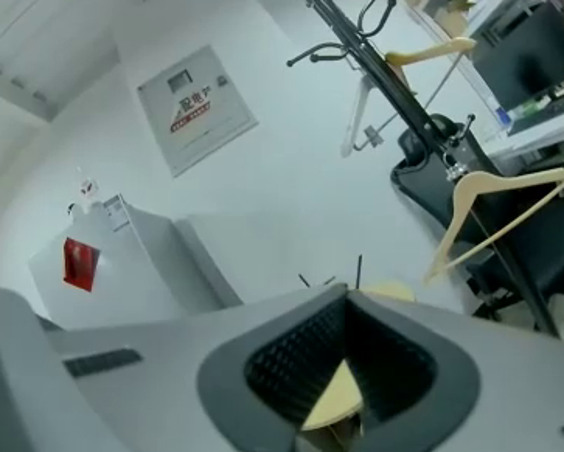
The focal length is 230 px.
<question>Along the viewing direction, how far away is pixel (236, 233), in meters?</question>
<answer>approx. 1.093 meters</answer>
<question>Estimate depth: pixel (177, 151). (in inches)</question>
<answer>approx. 43.5 inches</answer>
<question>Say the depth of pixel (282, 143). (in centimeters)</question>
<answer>approx. 105.9 centimeters</answer>
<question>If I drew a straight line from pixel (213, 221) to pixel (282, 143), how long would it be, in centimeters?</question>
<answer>approx. 47.6 centimeters</answer>
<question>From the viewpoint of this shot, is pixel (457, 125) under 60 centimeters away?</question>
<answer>no</answer>
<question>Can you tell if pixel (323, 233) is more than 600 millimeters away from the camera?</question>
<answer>yes</answer>
